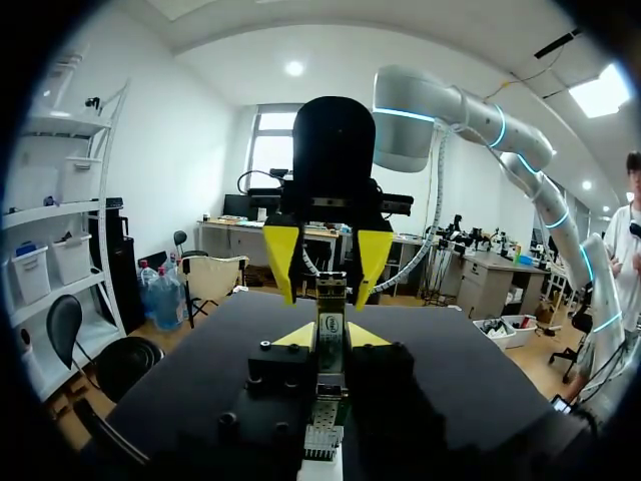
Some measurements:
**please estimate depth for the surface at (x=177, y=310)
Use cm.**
about 129.5 cm

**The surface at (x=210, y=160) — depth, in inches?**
about 96.6 in

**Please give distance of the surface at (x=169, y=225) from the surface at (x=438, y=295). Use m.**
about 3.291 m

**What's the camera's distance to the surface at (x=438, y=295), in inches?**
about 90.9 in

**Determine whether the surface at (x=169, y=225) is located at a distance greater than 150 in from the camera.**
no

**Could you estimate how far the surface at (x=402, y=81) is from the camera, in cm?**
about 21.7 cm

